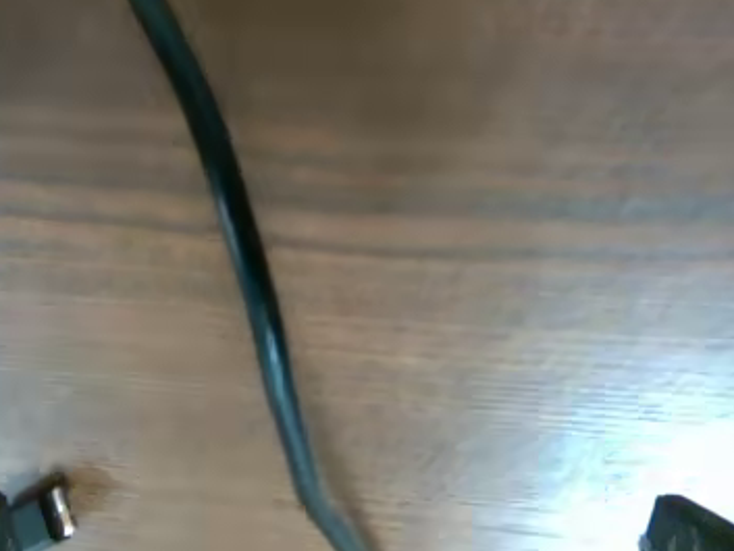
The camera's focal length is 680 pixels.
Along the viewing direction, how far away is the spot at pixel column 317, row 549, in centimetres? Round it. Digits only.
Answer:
18
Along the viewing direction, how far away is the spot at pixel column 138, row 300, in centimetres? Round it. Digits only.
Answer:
17
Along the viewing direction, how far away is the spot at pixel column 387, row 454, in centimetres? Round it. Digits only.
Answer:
18
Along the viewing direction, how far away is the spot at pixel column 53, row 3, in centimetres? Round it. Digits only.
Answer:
15
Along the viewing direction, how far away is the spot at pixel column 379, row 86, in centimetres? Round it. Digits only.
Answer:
15
